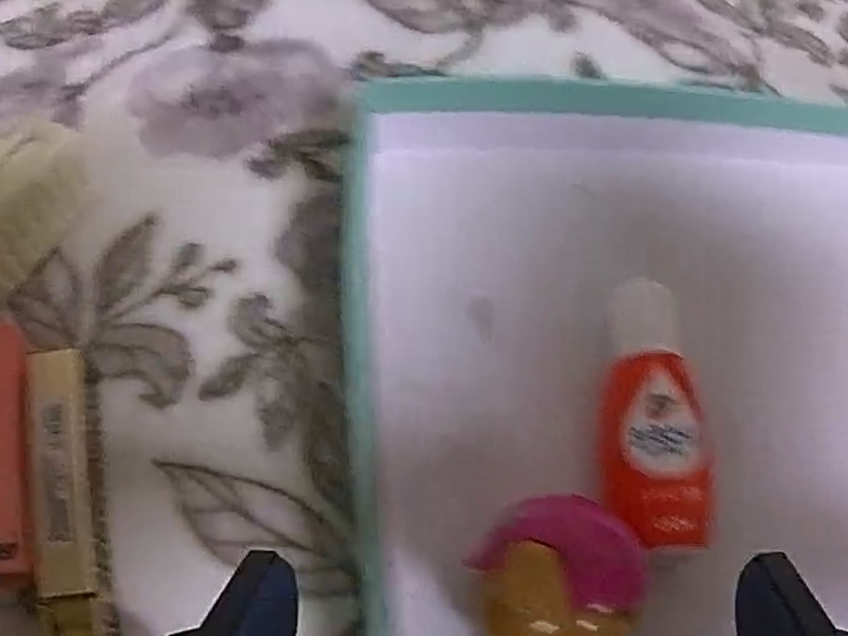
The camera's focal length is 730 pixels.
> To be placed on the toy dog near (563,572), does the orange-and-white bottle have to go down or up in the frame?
Down.
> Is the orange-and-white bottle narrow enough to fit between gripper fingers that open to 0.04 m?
Yes.
